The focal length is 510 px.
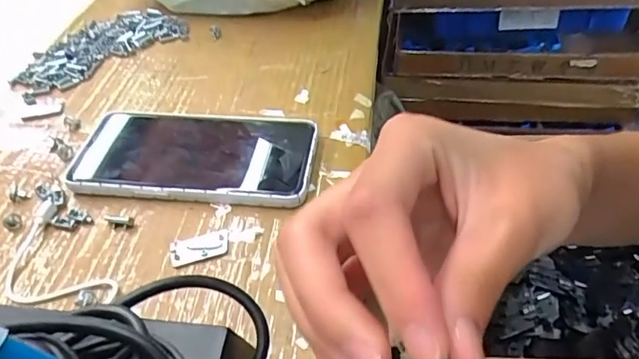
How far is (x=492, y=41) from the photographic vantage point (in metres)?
0.97

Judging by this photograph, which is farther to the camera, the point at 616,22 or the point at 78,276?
the point at 616,22

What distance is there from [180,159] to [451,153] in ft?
0.78

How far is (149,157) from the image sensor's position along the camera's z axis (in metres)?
0.36

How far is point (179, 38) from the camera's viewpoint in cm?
48.8

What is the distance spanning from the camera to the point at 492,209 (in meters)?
0.15

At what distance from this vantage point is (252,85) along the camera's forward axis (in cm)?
43.3

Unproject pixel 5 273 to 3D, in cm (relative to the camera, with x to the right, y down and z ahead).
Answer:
(-18.8, 5.6, 30.7)

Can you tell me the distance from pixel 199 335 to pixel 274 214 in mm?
123

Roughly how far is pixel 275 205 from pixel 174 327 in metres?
0.13

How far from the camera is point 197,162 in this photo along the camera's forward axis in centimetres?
34.9

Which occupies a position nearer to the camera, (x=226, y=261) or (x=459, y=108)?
(x=226, y=261)

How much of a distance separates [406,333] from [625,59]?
0.95 metres

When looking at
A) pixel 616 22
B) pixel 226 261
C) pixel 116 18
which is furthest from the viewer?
pixel 616 22

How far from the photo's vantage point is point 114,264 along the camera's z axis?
1.006ft

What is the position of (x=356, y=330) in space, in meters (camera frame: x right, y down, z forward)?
(0.009, 0.037, 0.125)

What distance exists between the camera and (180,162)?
0.35 metres

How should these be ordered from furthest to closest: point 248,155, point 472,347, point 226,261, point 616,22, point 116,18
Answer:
point 616,22 → point 116,18 → point 248,155 → point 226,261 → point 472,347

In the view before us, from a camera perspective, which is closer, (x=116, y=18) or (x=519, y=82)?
(x=116, y=18)

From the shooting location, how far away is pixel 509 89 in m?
0.95

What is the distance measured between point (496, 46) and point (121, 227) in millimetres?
857

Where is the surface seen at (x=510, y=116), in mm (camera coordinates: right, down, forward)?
(367, -121, 985)

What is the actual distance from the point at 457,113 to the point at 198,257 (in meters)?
0.78
